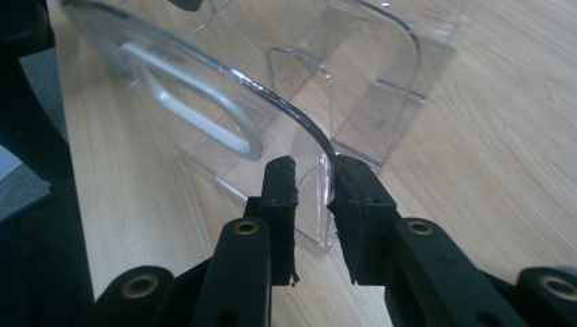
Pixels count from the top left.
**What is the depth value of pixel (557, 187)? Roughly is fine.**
21 centimetres.

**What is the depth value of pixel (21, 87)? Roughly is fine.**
36 centimetres.

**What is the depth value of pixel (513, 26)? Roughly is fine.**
29 centimetres.

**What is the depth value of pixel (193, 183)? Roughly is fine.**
24 centimetres.

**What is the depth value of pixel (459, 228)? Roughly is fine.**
20 centimetres.

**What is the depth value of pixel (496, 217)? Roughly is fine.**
20 centimetres.

